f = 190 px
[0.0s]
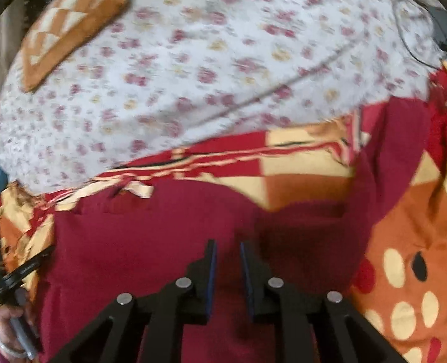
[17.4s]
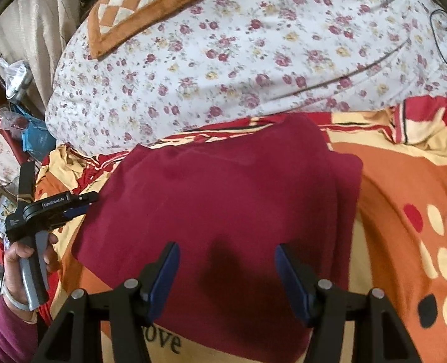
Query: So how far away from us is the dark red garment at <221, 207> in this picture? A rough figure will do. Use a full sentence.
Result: From the lens, the dark red garment at <221, 207> is about 0.18 meters away.
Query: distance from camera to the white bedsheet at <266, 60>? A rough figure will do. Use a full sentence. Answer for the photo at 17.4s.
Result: The white bedsheet at <266, 60> lies at roughly 0.30 meters from the camera.
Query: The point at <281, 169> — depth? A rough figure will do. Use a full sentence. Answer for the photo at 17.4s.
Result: The estimated depth of the point at <281, 169> from the camera is 0.18 meters.
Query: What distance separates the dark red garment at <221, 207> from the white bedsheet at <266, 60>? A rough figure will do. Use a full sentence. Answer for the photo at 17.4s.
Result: The distance separating the dark red garment at <221, 207> and the white bedsheet at <266, 60> is roughly 0.29 meters.
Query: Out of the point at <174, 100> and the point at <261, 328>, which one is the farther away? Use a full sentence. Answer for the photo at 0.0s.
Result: Of the pair the point at <174, 100> and the point at <261, 328>, the one farther out is the point at <174, 100>.
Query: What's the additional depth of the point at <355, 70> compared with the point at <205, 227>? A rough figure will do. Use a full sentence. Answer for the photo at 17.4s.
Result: The point at <355, 70> is farther from the camera than the point at <205, 227> by 0.07 meters.
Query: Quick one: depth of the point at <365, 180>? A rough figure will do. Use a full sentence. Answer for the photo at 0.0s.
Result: The distance between the lens and the point at <365, 180> is 0.14 meters.
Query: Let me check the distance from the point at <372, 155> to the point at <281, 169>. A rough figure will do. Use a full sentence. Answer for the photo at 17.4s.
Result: The direct distance between the point at <372, 155> and the point at <281, 169> works out to 0.15 meters.
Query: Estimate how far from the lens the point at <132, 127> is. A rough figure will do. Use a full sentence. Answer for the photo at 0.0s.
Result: The estimated depth of the point at <132, 127> from the camera is 0.30 meters.
